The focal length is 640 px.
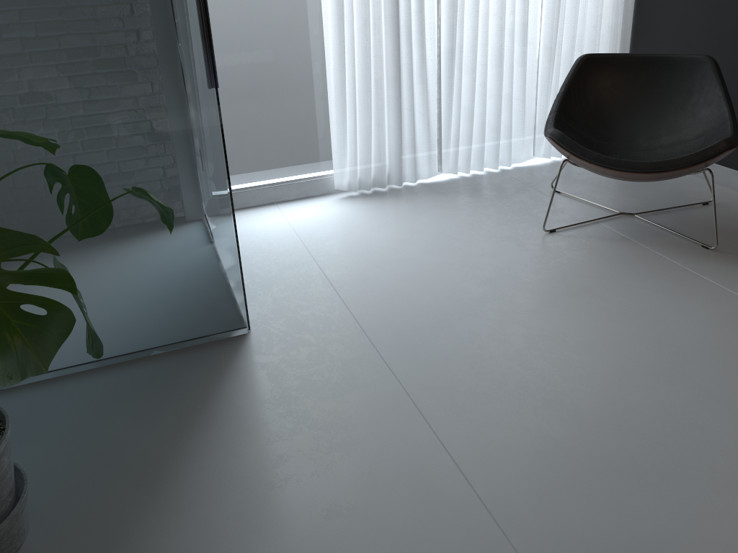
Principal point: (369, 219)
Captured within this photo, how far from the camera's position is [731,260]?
2.51 metres

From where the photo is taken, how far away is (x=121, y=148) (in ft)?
6.02

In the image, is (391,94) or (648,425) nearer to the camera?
(648,425)

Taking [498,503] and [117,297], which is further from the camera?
[117,297]

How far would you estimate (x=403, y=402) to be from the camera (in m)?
1.80

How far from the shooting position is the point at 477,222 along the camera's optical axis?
297cm

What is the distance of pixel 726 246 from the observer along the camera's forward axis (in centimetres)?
262

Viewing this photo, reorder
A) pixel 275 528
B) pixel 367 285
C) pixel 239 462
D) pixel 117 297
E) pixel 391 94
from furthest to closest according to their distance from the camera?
pixel 391 94 → pixel 367 285 → pixel 117 297 → pixel 239 462 → pixel 275 528

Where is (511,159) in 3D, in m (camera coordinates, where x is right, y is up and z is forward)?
(0.82, 0.35, 3.67)

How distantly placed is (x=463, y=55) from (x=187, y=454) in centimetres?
244

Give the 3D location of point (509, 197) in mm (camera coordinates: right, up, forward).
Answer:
(720, 113, 3253)

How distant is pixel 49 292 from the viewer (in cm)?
190

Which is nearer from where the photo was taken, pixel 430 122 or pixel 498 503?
pixel 498 503

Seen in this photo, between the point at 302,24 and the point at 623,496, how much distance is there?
2.48m

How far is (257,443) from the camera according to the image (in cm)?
168

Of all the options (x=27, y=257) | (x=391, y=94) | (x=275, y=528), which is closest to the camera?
(x=275, y=528)

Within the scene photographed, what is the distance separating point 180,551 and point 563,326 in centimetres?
134

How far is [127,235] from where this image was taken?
6.32ft

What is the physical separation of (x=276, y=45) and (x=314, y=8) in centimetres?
26

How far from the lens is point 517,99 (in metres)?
3.57

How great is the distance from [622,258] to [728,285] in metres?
0.39

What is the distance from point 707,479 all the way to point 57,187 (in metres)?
1.85

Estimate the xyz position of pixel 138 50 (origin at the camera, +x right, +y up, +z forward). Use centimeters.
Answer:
(-64, 47, 176)
